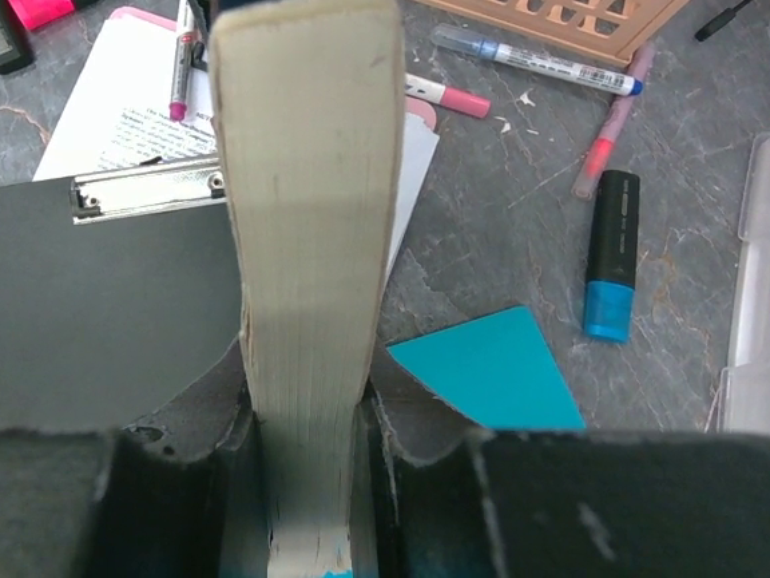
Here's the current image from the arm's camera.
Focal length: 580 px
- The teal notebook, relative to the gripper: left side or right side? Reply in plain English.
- To line up with the teal notebook, the gripper must shift right.
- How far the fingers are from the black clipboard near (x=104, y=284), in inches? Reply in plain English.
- From the fingertips, the distance to the black clipboard comes to 8.5 inches.
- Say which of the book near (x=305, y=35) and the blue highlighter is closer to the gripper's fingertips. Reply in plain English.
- Between the book near (x=305, y=35) and the blue highlighter, my fingertips are closest to the book.
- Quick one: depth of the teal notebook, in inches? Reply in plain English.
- Measured from the camera, the teal notebook is 12.6 inches away.
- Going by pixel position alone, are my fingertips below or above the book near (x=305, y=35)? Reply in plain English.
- In the image, the fingertips are below the book near (x=305, y=35).
